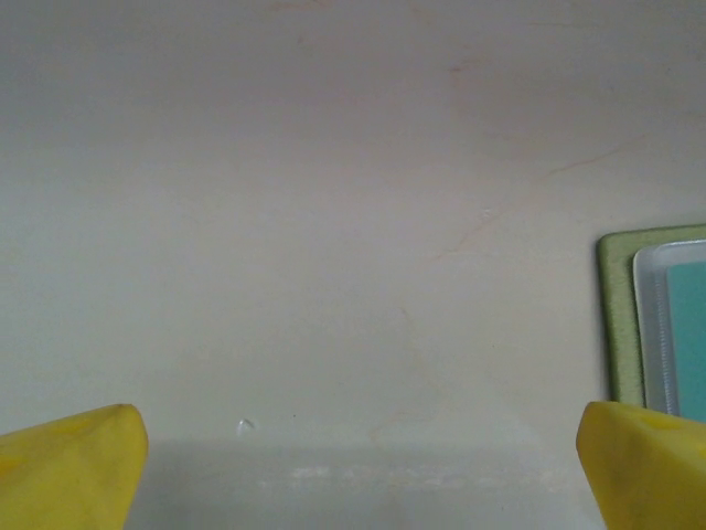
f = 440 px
(1) Roughly how far is the surface at column 483, row 276 from the surface at column 659, row 213 in the actual scene? (in inches)
Solution: Best guess: 2.5 in.
(2) depth of the surface at column 96, row 103
(in inches)
Solution: Its depth is about 5.2 in.
(3) What distance is the surface at column 688, row 146 from the camera at? (in inches)
Solution: Depth: 5.6 in.
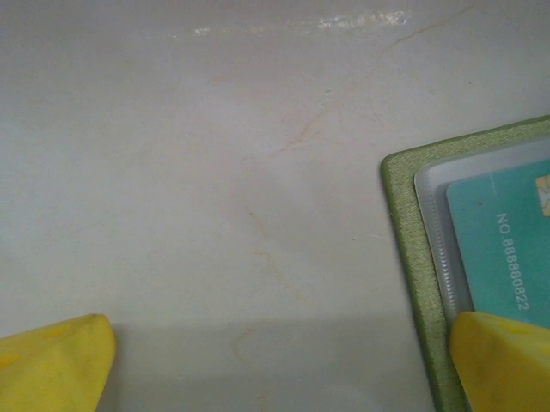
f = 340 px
(4) Roughly how far is the surface at column 455, row 379 from the surface at column 70, row 202 in the actual scene? (in inches)
Solution: Best guess: 5.0 in.
(5) depth of the surface at column 464, row 67
(in inches)
Solution: Its depth is about 3.9 in.
(6) What distance is the surface at column 335, row 268 from the camera at? (in inches)
Solution: Depth: 3.9 in.
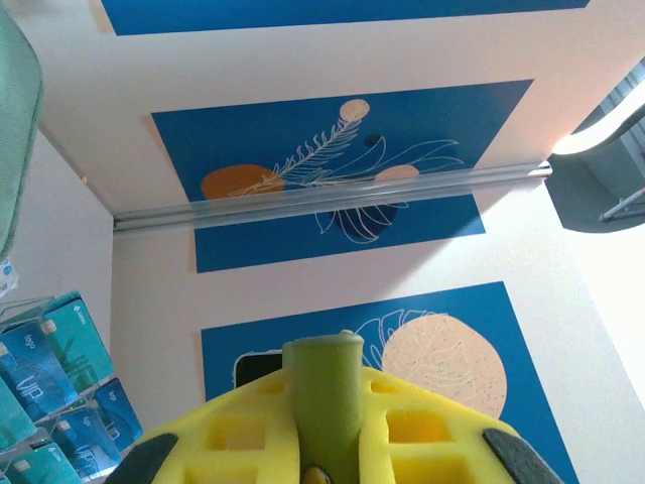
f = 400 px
(7) Roughly how far is the surface at column 179, row 154 from the surface at column 34, row 379 in the actual scene? (in inches)
Solution: Best guess: 17.5 in.
(8) depth of the surface at column 56, row 115
(in inches)
Solution: Its depth is about 21.0 in.
(9) What distance is the surface at column 252, row 465 from the camera at? (in inches)
Solution: Depth: 2.2 in.
